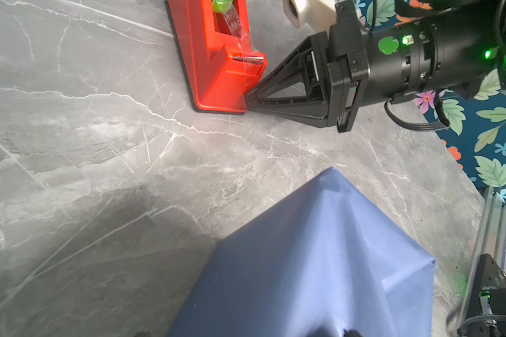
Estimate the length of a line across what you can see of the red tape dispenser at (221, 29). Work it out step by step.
Physical size ≈ 7.4 cm
Edges: (178, 42), (247, 23)
Size in the image = √((247 - 178)² + (42 - 23)²) = 72 px
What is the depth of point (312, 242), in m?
0.106
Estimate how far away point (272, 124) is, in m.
0.320
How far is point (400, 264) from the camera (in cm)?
12.6
